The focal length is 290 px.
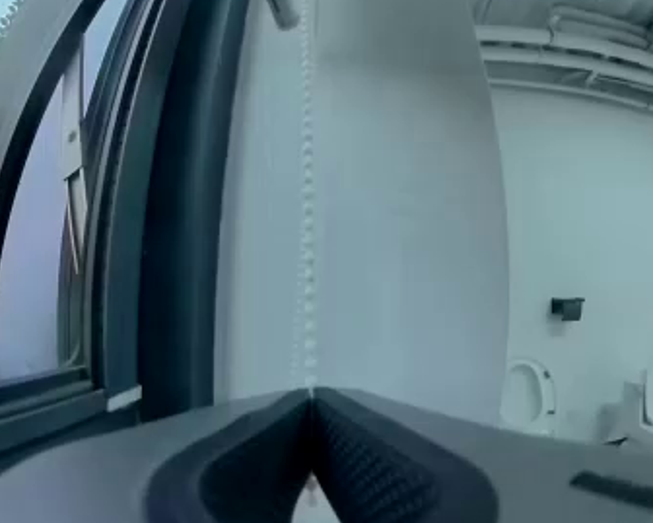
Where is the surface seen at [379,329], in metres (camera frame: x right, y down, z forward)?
(0.040, 0.050, 0.213)

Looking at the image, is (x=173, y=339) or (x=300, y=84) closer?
(x=173, y=339)

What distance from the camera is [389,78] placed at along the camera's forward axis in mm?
222

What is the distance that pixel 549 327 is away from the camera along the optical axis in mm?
1564

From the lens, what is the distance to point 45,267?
218mm

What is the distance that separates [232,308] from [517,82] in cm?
232.7

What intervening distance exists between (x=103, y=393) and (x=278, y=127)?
245mm

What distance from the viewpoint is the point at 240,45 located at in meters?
0.24

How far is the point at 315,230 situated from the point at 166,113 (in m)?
0.17

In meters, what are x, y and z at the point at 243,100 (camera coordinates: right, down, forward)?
(-0.076, -0.152, 0.245)

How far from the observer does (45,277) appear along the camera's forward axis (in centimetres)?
21.7

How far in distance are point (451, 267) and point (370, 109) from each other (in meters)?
0.14

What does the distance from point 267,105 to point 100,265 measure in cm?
19.1

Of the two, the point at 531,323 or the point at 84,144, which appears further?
the point at 531,323

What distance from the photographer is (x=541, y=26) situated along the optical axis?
1.35 meters

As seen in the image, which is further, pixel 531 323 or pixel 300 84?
pixel 531 323

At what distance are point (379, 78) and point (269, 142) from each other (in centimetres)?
11.1

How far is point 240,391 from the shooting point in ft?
0.75

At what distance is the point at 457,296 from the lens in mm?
204

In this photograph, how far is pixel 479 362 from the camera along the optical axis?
198 millimetres

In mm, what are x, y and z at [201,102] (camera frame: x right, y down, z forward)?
(-104, -134, 213)

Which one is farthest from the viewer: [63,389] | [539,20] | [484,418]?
[539,20]

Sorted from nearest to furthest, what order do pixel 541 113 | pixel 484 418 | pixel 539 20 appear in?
pixel 484 418
pixel 539 20
pixel 541 113
